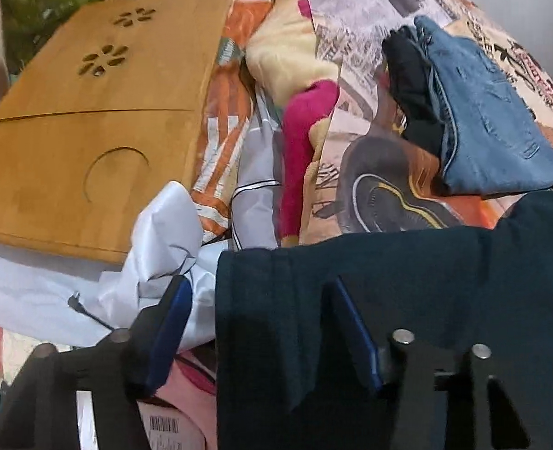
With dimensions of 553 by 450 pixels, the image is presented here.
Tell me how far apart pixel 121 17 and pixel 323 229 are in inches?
19.28

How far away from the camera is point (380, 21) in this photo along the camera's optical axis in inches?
13.47

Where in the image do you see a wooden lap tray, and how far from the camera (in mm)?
(86, 129), 245 mm

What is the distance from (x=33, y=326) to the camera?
242 millimetres

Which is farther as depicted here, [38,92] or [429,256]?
[38,92]

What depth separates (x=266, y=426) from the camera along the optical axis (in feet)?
0.300

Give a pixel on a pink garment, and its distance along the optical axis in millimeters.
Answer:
(302, 152), 217 millimeters

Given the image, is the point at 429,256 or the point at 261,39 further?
the point at 261,39

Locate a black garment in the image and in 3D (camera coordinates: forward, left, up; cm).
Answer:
[413, 83], at (29.6, -17.7, 17.7)

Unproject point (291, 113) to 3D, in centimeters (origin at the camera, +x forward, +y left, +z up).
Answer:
(24.2, -1.4, 10.0)

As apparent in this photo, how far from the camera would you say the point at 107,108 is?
25.7 cm

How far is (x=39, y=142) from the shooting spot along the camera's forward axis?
0.753 feet

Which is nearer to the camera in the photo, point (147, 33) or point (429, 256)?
point (429, 256)

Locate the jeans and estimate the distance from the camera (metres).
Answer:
(486, 106), 0.256 metres

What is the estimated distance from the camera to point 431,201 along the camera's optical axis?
20.9cm

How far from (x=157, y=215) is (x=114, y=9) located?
47.5cm

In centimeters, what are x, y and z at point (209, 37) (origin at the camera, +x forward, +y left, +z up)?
(32.8, 9.3, 26.6)

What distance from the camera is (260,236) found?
251mm

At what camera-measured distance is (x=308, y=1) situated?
1.242ft

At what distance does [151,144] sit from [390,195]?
8.74 inches

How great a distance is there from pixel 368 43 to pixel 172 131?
298 mm
